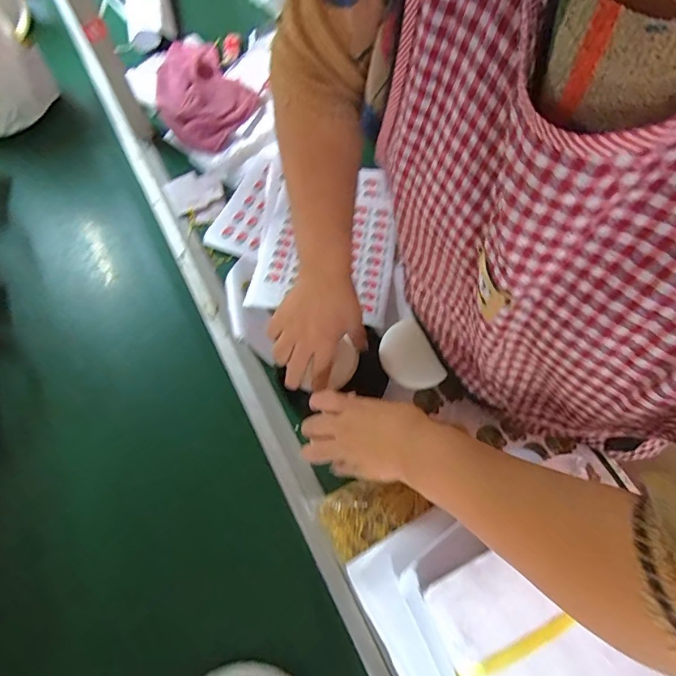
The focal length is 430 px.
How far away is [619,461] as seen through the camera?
1.730 feet

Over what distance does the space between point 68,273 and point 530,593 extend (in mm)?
674

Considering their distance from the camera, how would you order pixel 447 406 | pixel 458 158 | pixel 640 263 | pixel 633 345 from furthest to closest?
1. pixel 447 406
2. pixel 458 158
3. pixel 633 345
4. pixel 640 263

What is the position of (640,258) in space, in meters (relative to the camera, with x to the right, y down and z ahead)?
(0.146, -0.038, 0.206)

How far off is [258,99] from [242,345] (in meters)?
0.449

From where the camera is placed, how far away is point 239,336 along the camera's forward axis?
55.4 centimetres

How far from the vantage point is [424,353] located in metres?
0.494

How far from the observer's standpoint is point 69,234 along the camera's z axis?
0.639 m

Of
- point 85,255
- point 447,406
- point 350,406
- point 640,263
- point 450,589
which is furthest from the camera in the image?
point 85,255

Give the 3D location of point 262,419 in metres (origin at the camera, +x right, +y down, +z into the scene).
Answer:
(-0.095, 0.103, 0.539)

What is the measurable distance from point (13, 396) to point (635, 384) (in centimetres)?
66.1

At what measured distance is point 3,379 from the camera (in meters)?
0.545

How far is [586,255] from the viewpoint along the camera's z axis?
226mm

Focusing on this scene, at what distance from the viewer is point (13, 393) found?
54.6cm

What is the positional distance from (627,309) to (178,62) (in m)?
0.821

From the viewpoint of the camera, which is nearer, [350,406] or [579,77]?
[579,77]

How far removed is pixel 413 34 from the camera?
264 mm

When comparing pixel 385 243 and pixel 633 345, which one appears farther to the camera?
pixel 385 243

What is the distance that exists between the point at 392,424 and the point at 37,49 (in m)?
0.797

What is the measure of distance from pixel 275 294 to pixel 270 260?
60 mm

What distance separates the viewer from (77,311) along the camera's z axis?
59.7 cm

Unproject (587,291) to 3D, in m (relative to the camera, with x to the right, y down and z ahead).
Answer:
(0.138, -0.026, 0.235)

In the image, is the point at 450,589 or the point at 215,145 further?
the point at 215,145
